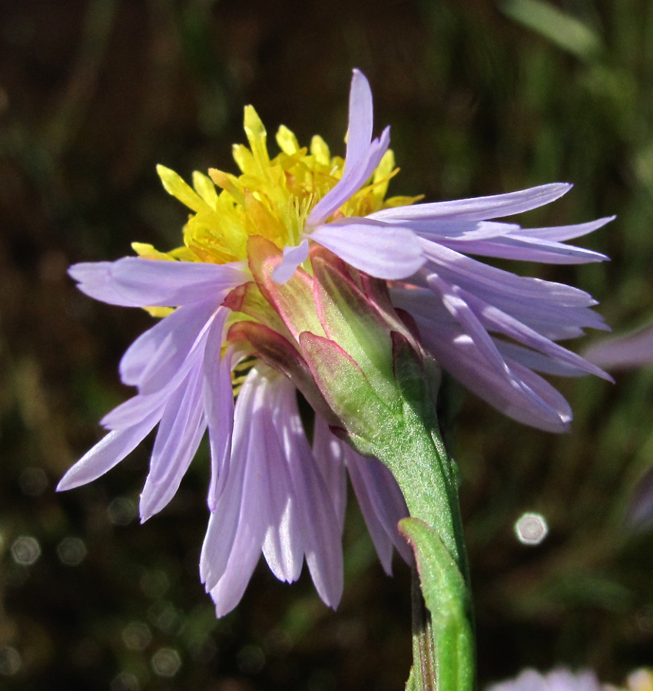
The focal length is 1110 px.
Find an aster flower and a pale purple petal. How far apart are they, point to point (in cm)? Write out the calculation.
Aster flower: at (323, 339), depth ≈ 3.3 cm
Pale purple petal: at (313, 504), depth ≈ 3.7 cm
Offset in the image plane ≈ 0.6 cm
Depth offset = 3.7 − 3.3 = 0.4 cm
Total distance = √(offset in the image plane² + depth offset²) = √(0.6² + 0.4²) = 0.7 cm
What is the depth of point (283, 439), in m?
0.039
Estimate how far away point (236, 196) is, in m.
0.038
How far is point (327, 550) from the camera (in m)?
0.037
